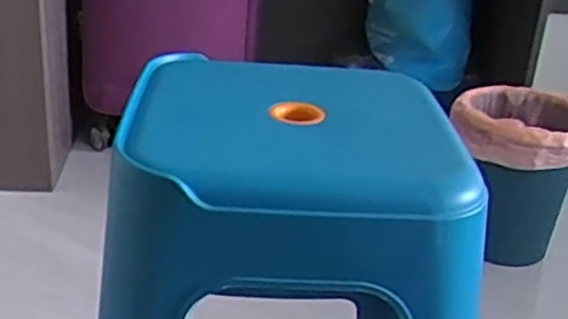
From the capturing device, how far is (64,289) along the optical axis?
1.23 m

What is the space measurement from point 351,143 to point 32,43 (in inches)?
41.30

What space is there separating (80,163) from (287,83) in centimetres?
106.7

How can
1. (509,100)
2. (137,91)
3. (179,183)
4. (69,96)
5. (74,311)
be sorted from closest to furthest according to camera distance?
(179,183) < (137,91) < (74,311) < (509,100) < (69,96)

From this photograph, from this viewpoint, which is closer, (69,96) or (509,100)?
(509,100)

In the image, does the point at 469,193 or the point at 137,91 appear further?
the point at 137,91

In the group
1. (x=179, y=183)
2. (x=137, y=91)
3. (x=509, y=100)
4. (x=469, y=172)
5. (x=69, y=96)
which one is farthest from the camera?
(x=69, y=96)

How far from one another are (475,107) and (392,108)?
0.74 metres

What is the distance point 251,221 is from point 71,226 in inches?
39.86

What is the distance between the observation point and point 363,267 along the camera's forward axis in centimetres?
53.6

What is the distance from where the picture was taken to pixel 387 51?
5.806 feet

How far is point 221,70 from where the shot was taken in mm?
735

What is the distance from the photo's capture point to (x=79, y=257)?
1.33 metres

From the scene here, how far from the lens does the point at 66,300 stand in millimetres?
1207

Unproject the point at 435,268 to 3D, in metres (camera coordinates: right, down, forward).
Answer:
(0.114, 0.082, 0.552)

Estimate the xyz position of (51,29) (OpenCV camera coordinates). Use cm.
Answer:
(-49.1, -27.5, 155.7)

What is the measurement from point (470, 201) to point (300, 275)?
136 millimetres

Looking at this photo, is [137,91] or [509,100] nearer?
[137,91]

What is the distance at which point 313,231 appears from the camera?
0.52 m

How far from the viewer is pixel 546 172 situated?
1264mm

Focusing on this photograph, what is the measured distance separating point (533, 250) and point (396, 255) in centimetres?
95.6

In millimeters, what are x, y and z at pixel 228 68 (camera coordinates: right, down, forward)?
(-55, -91, 735)

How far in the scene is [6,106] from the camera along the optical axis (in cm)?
147.3
